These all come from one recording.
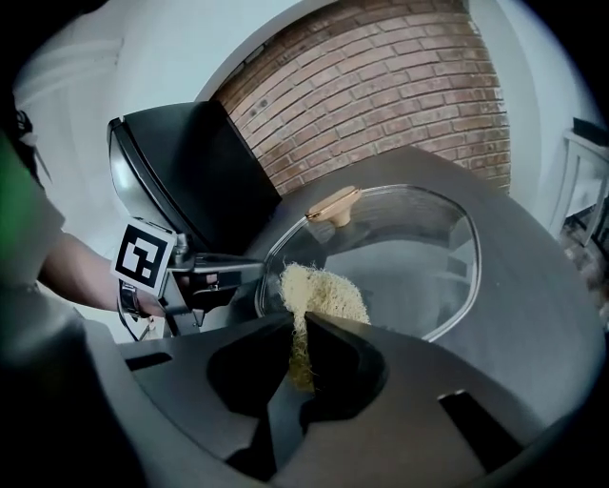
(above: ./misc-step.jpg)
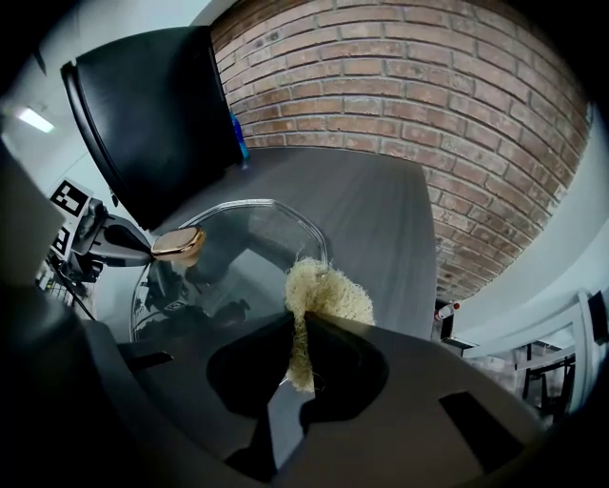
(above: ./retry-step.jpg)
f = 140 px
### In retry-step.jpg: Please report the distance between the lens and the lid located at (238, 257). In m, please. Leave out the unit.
0.18

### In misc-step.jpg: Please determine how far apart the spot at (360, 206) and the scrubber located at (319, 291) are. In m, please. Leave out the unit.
0.21

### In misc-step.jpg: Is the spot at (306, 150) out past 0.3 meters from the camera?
yes

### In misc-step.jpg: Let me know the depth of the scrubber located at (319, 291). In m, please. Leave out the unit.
0.11

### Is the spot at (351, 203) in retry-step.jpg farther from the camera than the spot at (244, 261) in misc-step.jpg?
yes

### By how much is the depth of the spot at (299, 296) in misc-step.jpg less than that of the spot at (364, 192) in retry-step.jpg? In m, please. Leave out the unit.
0.14

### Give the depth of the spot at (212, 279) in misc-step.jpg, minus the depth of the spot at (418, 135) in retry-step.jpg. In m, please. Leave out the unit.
-0.14

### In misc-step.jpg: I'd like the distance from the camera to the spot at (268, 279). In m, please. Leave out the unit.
0.22

